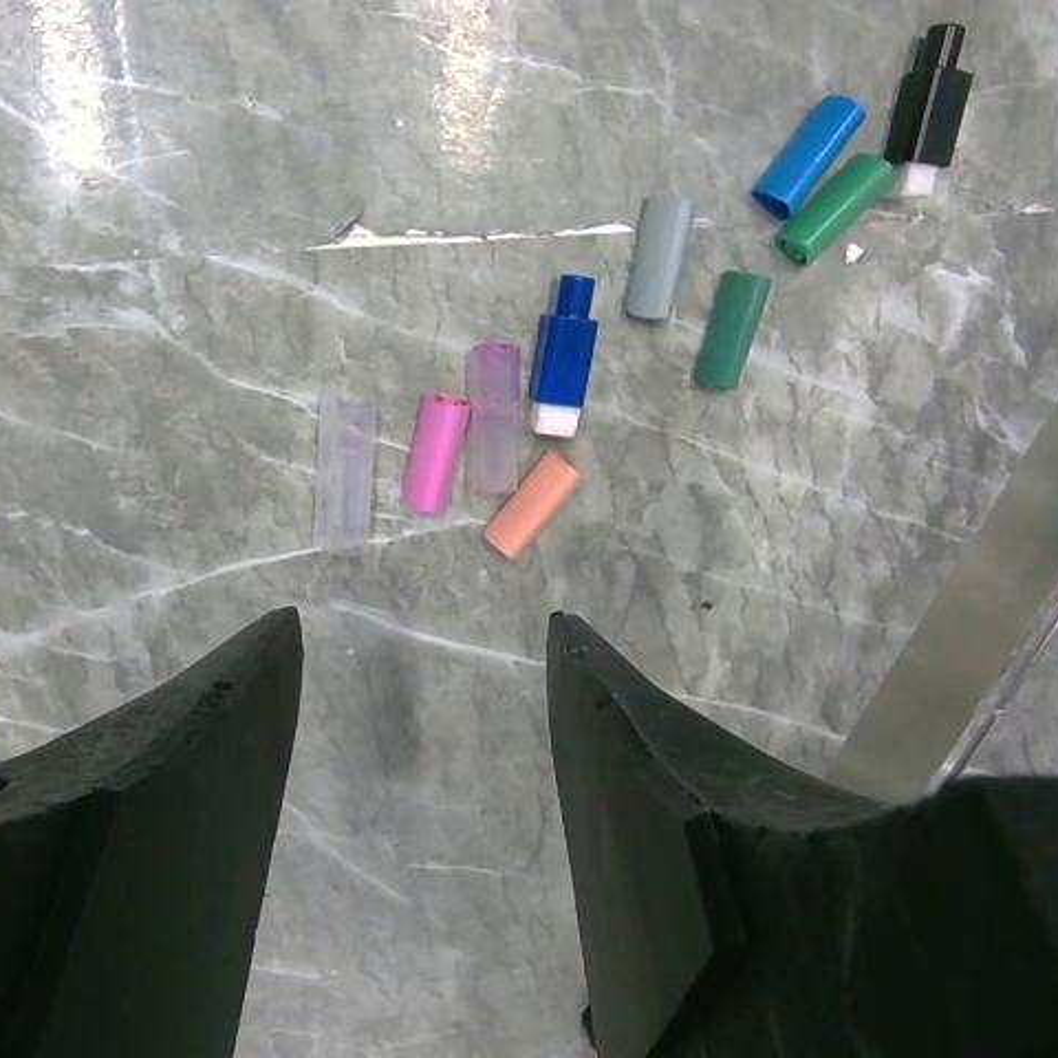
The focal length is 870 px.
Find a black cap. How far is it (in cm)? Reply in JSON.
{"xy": [931, 100], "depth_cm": 21.7}
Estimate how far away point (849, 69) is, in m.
0.223
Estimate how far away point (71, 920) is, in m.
0.063
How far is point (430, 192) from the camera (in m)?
0.217
